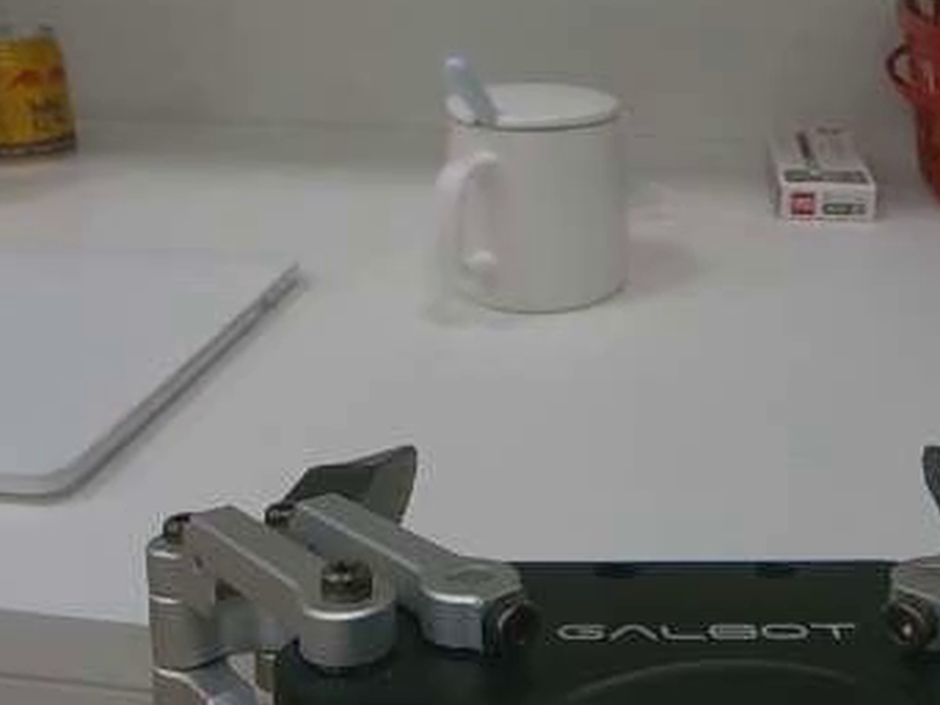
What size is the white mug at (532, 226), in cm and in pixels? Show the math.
Real span ≈ 11.1 cm
Opposite edges: (532, 83), (532, 312)
Apparent span = 312 − 83 = 229 px
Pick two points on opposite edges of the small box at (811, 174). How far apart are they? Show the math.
Real span ≈ 6.0 cm
Opposite edges: (773, 174), (872, 174)
Apparent span = 872 − 773 = 99 px
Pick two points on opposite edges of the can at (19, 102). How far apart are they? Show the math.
Real span ≈ 8.8 cm
Opposite edges: (7, 28), (28, 156)
Apparent span = √((28 − 7)² + (156 − 28)²) = 130 px
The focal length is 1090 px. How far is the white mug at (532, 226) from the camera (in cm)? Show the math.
Distance = focal length × real span ÷ apparent span = 1090 × 11.1 ÷ 229 = 52.8 cm
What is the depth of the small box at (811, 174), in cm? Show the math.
Distance = focal length × real span ÷ apparent span = 1090 × 6.0 ÷ 99 = 66.1 cm
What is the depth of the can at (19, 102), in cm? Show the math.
Distance = focal length × real span ÷ apparent span = 1090 × 8.8 ÷ 130 = 73.8 cm
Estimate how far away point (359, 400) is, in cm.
43.8
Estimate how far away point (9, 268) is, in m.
0.536
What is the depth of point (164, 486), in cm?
37.9
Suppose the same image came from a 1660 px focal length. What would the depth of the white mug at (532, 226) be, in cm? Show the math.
Distance = focal length × real span ÷ apparent span = 1660 × 11.1 ÷ 229 = 80.5 cm
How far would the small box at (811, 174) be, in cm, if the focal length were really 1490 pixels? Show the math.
Distance = focal length × real span ÷ apparent span = 1490 × 6.0 ÷ 99 = 90.3 cm
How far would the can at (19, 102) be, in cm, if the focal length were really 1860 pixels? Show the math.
Distance = focal length × real span ÷ apparent span = 1860 × 8.8 ÷ 130 = 125.9 cm
